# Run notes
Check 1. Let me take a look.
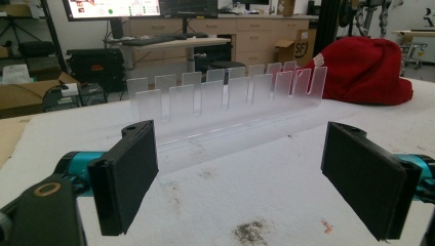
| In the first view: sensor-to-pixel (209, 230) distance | 15.8 centimeters |
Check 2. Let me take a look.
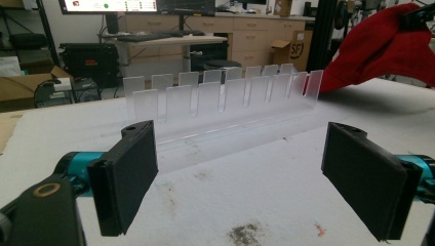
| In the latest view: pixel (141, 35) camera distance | 150.1 centimeters |
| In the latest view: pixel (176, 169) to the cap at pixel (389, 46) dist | 41.3 centimeters |
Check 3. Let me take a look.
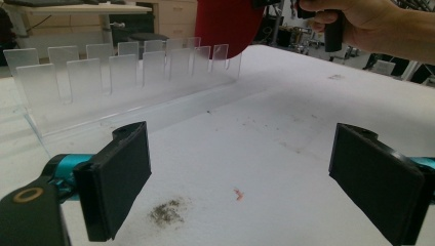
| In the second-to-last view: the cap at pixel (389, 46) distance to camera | 38.1 centimeters |
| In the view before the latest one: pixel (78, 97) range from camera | 145.8 centimeters |
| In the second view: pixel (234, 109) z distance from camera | 29.8 centimeters |
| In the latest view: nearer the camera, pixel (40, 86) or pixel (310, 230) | pixel (310, 230) |
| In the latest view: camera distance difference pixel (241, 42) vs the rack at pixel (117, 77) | 11.5 centimeters |
